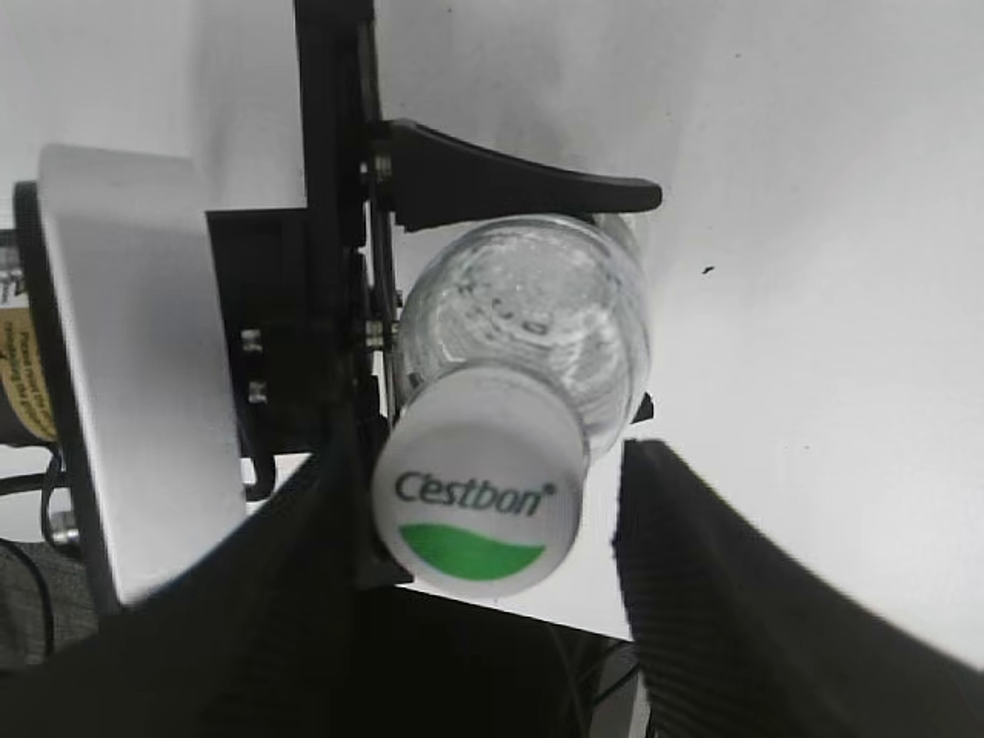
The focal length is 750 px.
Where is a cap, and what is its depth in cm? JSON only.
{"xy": [483, 462], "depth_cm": 10.8}
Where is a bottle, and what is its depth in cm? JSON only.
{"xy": [525, 342], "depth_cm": 16.1}
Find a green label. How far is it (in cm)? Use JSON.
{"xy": [455, 552], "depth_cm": 11.3}
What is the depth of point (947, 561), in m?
0.291
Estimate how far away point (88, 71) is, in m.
0.289
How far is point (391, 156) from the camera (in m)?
0.181
